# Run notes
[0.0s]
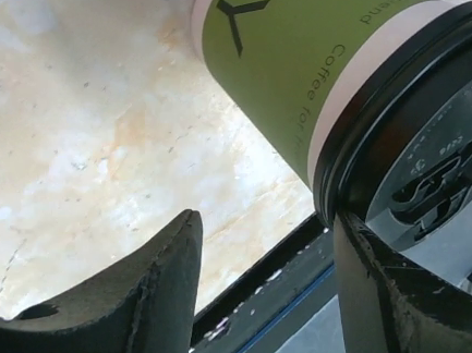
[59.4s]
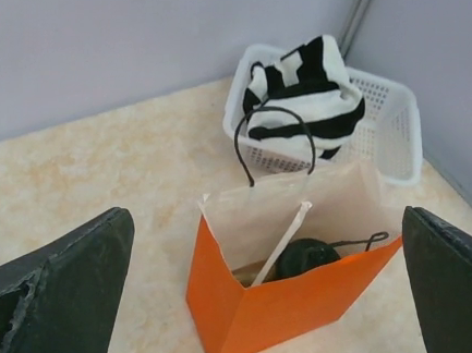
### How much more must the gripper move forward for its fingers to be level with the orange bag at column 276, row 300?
Looks like 12.1 centimeters.

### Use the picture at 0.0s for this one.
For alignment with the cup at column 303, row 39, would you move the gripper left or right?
Right!

